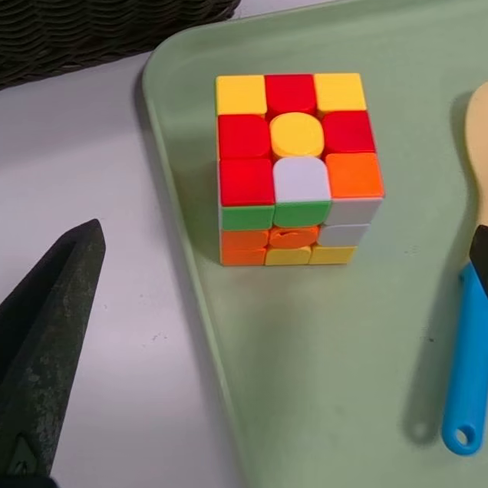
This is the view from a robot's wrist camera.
Input: If this photo were rotated 90 degrees clockwise, would the green tray at pixel (x=331, y=334) end up nearer the top or bottom?
Output: bottom
Input: Suppose a fan blew on the green tray at pixel (x=331, y=334) from the side that faces the centre of the picture. Which way would it get pushed, left or right?
Output: right
